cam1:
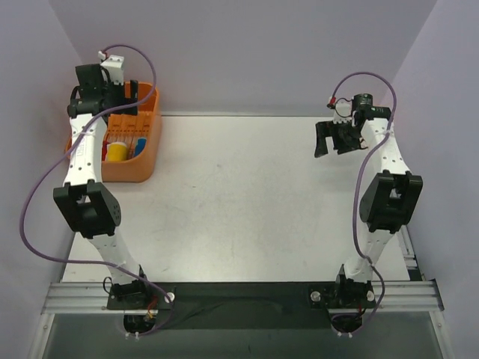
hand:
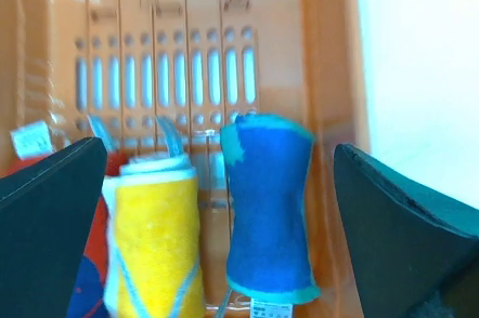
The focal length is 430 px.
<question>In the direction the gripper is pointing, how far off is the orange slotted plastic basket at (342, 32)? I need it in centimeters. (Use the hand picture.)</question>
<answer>About 10.9 centimeters</answer>
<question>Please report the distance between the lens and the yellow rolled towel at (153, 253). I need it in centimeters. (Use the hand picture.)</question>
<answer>About 30.9 centimeters</answer>
